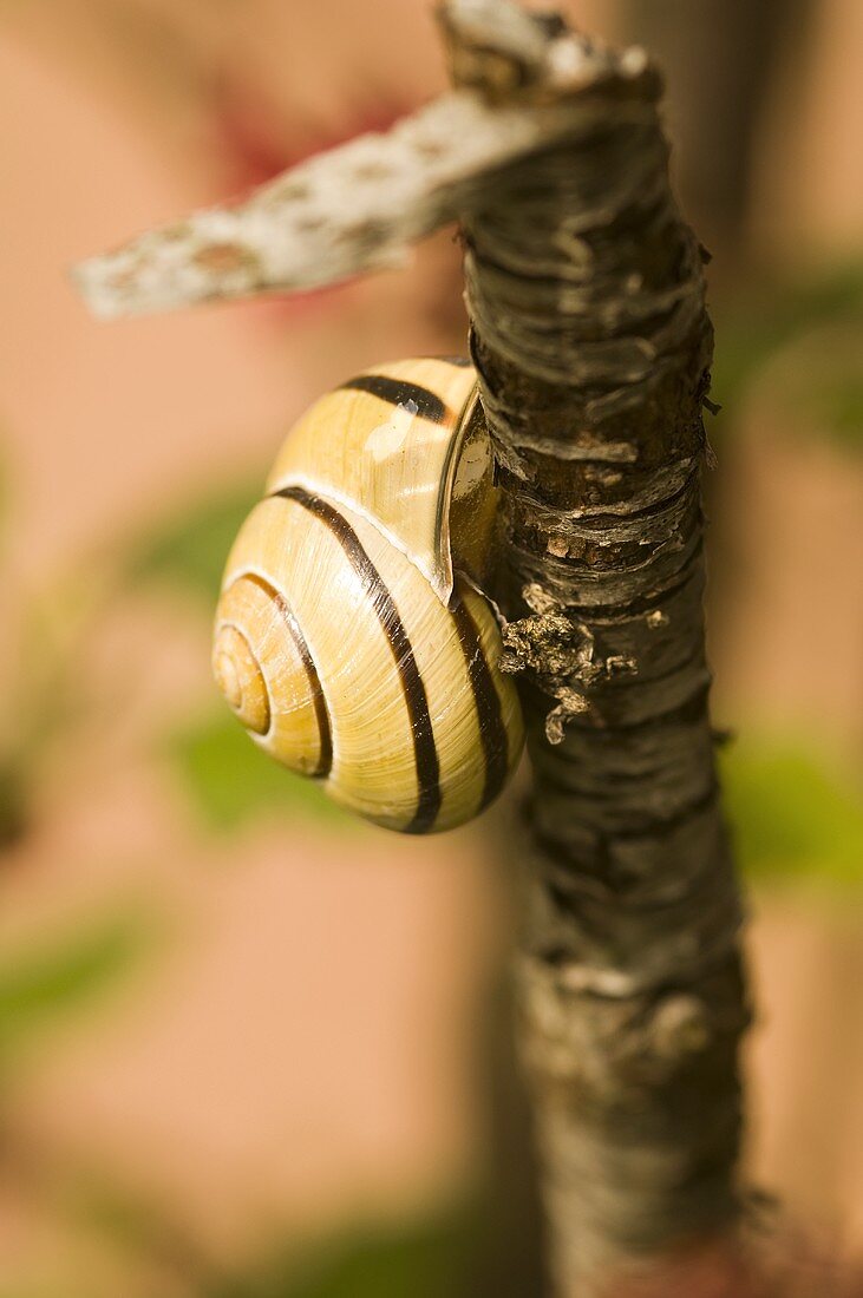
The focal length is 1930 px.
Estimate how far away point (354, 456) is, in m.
0.090
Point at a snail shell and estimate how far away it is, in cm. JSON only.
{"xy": [377, 601], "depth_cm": 8.9}
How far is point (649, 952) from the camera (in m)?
0.097
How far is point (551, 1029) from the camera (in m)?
0.101
